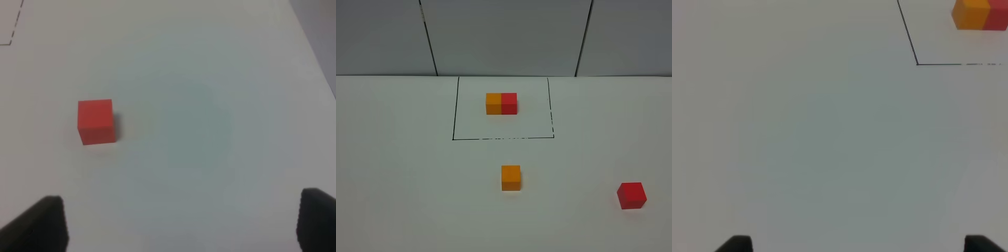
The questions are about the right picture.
How far away along the pointing direction is the template @ (946, 47) from the gripper fingertips in inches? Format: JSON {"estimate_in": 15.0}
What would it take, sideways and vertically, for the arm to point at the template @ (946, 47) in inches? Format: JSON Count left and up as positive. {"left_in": -4.5, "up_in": 0.4}
